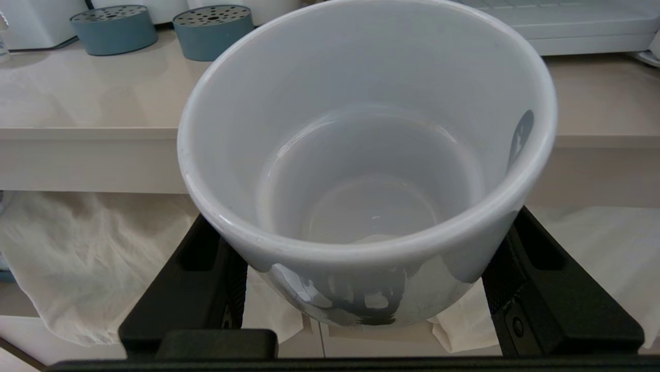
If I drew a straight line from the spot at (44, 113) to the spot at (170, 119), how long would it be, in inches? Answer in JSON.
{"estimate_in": 6.6}

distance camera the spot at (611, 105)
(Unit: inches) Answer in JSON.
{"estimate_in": 13.9}

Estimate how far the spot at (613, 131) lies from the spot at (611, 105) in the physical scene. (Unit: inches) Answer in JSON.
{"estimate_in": 2.1}

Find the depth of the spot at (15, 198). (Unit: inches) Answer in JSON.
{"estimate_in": 28.9}

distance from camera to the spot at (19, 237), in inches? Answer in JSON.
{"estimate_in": 28.6}

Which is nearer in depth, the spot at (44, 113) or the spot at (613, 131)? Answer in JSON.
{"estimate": "spot at (613, 131)"}

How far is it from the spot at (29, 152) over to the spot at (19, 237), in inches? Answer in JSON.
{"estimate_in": 19.0}

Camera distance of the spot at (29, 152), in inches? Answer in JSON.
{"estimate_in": 15.7}

